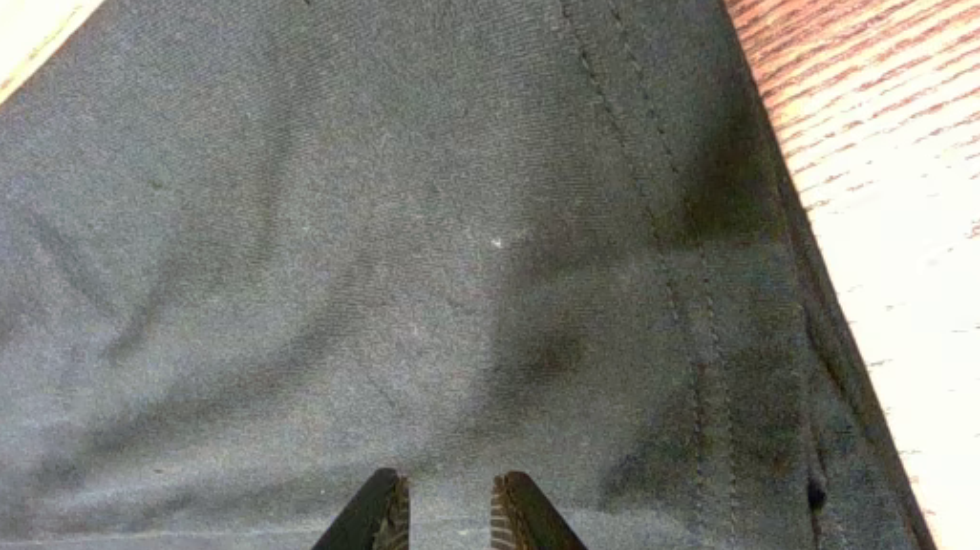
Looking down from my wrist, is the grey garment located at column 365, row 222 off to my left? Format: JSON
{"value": true}
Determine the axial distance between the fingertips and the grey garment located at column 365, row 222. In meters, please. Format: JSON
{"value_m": 0.058}
